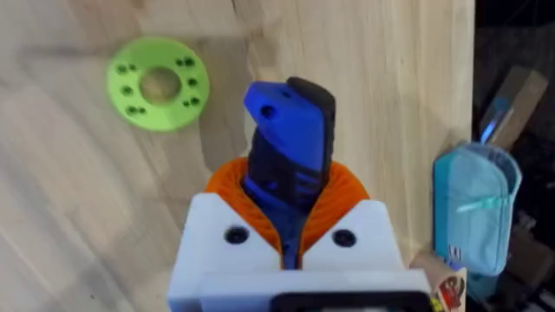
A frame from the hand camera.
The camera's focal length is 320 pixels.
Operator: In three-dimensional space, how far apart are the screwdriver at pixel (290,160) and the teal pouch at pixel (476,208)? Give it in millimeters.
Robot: ~405 mm.
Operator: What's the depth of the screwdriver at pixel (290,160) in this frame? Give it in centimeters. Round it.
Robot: ~16 cm.
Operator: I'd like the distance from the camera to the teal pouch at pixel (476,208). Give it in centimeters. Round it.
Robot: ~45 cm.
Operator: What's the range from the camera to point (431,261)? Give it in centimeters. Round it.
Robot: ~54 cm.
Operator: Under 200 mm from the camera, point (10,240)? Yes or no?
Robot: No.
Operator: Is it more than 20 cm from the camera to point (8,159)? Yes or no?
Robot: Yes.
